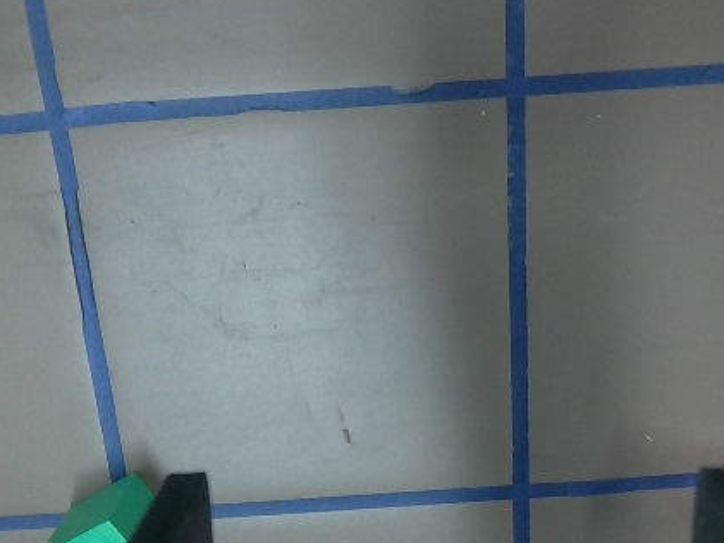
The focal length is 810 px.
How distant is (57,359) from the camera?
18.17 inches

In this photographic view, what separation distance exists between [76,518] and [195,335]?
0.415ft

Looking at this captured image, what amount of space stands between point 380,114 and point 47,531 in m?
0.320

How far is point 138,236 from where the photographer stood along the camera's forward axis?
1.448ft

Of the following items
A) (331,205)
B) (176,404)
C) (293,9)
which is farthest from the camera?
(176,404)

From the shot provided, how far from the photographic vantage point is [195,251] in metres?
0.443

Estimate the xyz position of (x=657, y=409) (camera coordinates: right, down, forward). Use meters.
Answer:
(0.173, 0.081, 0.463)

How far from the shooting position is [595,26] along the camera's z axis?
40.7 centimetres

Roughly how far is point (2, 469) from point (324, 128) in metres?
0.278

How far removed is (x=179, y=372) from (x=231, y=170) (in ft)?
0.394

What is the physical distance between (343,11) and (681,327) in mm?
254

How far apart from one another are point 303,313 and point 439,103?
0.136 metres

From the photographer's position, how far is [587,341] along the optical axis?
0.452 meters

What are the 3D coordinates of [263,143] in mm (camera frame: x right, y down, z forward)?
(-51, -67, 427)

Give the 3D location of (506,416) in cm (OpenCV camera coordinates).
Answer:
(8.4, 8.5, 46.6)

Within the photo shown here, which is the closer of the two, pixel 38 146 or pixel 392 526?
pixel 38 146

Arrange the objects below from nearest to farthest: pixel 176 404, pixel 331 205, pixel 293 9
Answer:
pixel 293 9
pixel 331 205
pixel 176 404

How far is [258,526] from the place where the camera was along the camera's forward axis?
0.488 meters

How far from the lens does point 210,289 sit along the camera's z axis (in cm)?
44.9

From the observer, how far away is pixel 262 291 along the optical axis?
448 millimetres

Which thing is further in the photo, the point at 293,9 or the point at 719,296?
the point at 719,296

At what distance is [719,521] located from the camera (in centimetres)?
12.9

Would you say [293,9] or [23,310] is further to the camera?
[23,310]
